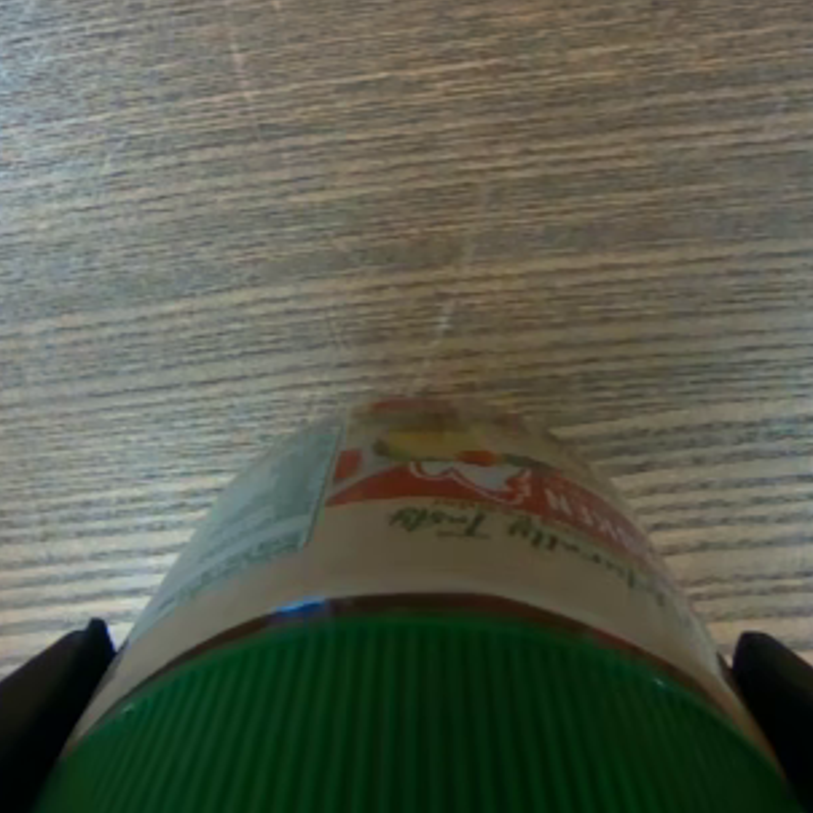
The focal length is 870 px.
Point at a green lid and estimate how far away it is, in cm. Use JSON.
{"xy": [363, 725], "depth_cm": 5.9}
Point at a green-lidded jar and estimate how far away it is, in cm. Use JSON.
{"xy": [417, 669], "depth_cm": 6.3}
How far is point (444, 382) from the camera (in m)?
0.157
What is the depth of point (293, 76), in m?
0.139
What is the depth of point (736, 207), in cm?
14.2
